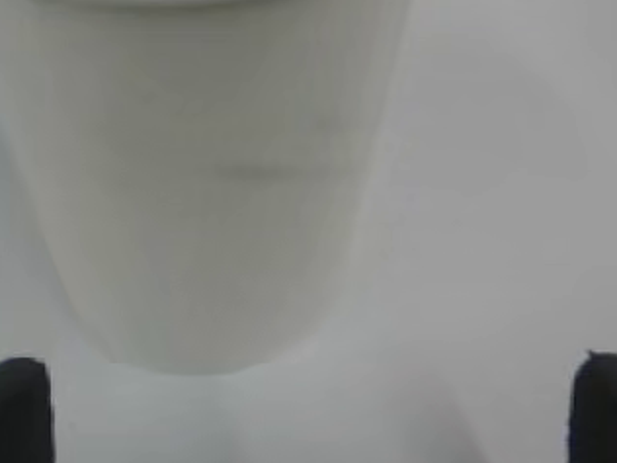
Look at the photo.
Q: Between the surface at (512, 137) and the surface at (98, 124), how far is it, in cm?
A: 11.9
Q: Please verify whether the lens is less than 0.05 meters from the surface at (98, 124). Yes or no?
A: no
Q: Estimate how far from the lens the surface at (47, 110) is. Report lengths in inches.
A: 4.9
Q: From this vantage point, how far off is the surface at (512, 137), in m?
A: 0.216
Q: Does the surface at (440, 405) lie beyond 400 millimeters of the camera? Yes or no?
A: no
